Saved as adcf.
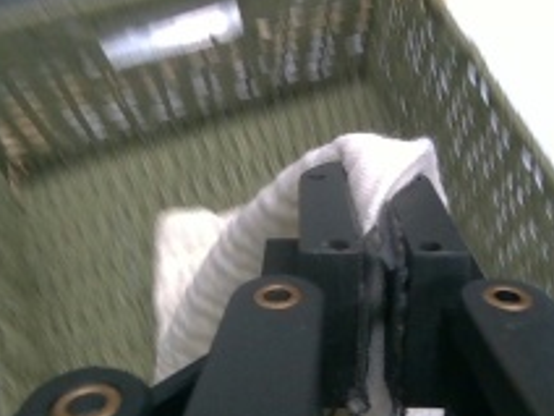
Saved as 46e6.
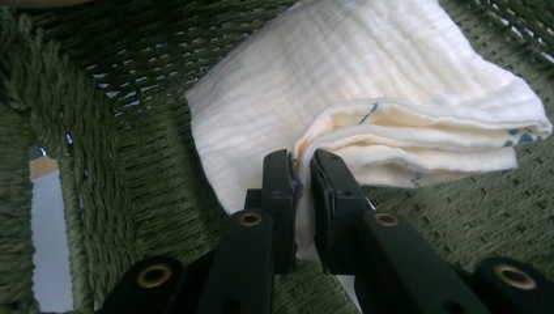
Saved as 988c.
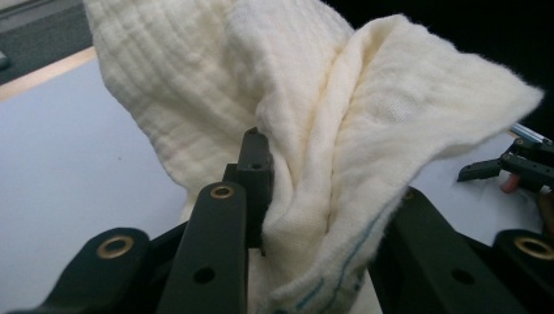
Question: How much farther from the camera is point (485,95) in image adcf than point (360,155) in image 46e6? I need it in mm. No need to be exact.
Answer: 160 mm

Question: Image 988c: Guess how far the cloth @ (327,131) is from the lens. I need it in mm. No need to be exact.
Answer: ~87 mm

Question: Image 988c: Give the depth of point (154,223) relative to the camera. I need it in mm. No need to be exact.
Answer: ~241 mm

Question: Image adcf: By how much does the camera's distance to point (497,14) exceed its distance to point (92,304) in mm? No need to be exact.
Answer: ~102 mm

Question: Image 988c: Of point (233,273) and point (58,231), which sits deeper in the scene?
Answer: Point (58,231)

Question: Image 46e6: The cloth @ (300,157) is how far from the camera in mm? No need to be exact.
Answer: ~106 mm

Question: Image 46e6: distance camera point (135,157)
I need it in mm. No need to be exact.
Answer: ~219 mm

